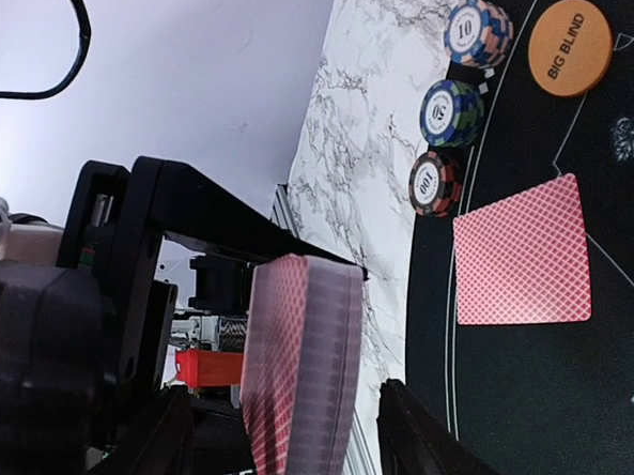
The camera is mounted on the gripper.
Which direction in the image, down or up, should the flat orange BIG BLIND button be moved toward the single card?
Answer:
Down
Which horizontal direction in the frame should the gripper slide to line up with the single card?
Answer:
Right
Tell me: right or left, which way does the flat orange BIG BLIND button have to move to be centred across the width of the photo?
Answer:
Left
